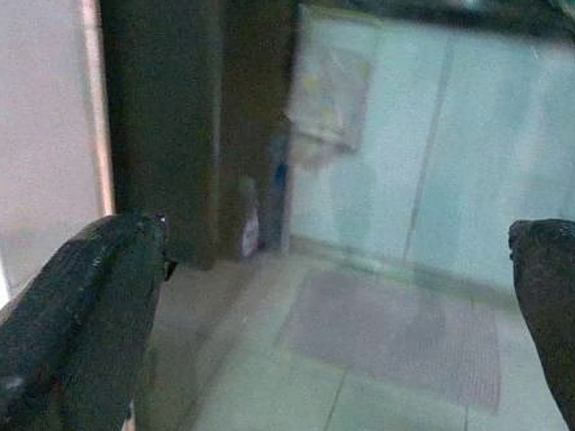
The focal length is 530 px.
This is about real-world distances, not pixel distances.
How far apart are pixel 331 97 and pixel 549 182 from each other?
0.478 metres

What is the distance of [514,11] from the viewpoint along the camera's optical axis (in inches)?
37.19

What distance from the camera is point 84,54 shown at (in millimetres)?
500

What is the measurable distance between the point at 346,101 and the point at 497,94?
29.8 centimetres

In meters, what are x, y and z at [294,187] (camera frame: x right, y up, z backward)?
(0.018, 0.067, -1.240)

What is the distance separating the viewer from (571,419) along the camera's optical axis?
8.1cm

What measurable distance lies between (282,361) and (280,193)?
36.5cm

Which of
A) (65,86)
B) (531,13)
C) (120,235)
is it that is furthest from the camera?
(531,13)

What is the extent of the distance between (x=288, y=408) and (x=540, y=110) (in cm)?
75.0

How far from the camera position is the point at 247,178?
3.285 ft

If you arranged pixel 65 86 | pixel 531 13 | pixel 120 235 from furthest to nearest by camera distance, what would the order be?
1. pixel 531 13
2. pixel 65 86
3. pixel 120 235

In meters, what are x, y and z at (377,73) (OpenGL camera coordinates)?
(0.182, 0.287, -1.046)

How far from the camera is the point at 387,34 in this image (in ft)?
3.294

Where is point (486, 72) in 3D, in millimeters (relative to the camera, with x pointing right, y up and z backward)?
(382, 274, -983)

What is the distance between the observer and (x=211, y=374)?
1.105 meters

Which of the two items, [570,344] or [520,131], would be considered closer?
[570,344]

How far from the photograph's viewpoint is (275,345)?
1.176m

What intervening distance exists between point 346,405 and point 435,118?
1.957 ft

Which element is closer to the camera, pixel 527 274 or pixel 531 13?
pixel 527 274

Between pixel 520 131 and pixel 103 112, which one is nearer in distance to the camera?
pixel 103 112

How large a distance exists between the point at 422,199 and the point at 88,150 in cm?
79.7

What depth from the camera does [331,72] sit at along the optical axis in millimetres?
1075

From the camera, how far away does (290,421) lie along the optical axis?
1.017 meters
